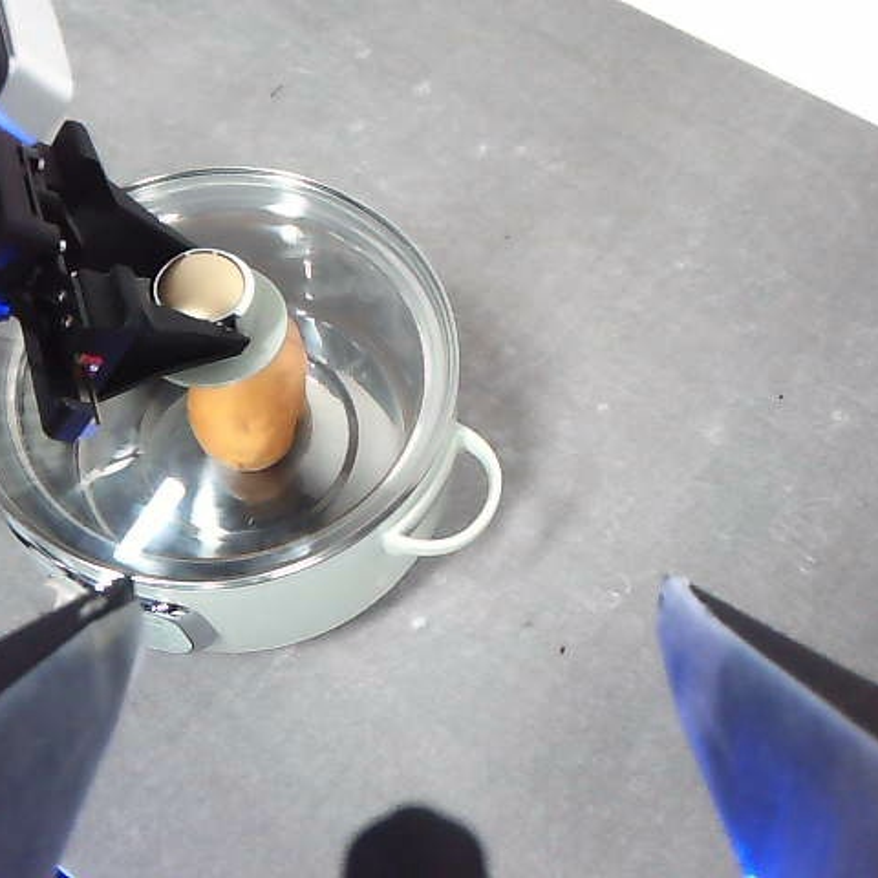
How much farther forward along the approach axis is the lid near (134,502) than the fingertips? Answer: Close to 12.6 in.
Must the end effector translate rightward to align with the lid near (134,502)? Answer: No.
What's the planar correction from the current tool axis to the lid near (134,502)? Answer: The gripper should go 6.1 in to the left and 5.4 in down.
